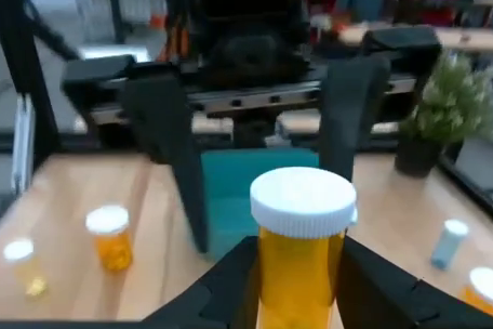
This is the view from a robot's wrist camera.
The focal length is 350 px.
Q: What's the range from the camera to the small amber medicine bottle at (x=108, y=219)?
A: 15.4 inches
B: 29.7 inches
A: A
Q: Tell me the width of the small amber medicine bottle at (x=108, y=219) in the real world.
A: 1.4 inches
B: 3.1 inches
A: A
Q: How long is the small amber medicine bottle at (x=108, y=219) at its longest point?
A: 2.1 inches
B: 3.1 inches
C: 1.4 inches
D: 4.5 inches
A: B
